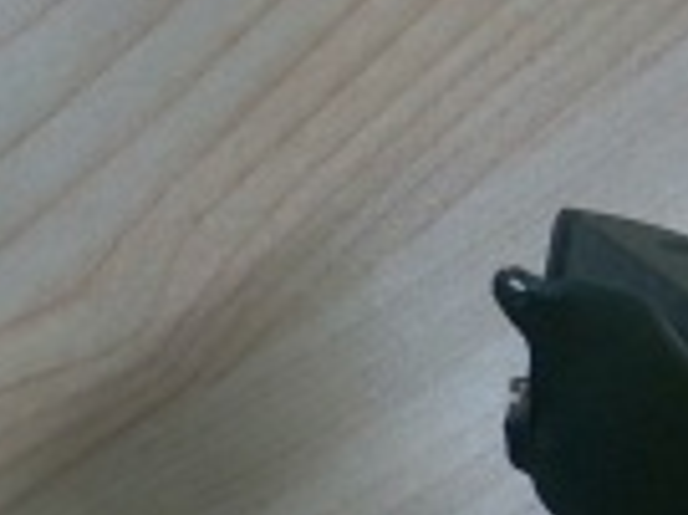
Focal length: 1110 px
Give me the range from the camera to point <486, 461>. 14 cm
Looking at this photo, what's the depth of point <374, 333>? 14 cm
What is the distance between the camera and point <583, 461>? 11 cm
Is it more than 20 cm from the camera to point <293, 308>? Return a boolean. false
